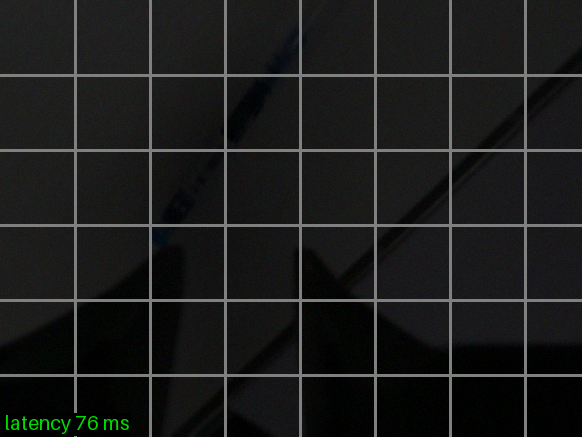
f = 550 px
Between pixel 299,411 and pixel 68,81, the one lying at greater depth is pixel 299,411.
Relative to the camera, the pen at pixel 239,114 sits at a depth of twenty-three centimetres.
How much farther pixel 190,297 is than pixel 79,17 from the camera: six centimetres.
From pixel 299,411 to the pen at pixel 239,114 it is seventeen centimetres.
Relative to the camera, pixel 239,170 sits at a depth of twenty-five centimetres.
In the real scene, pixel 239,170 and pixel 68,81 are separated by eight centimetres, point to point.
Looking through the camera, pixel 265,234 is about twenty-seven centimetres away.
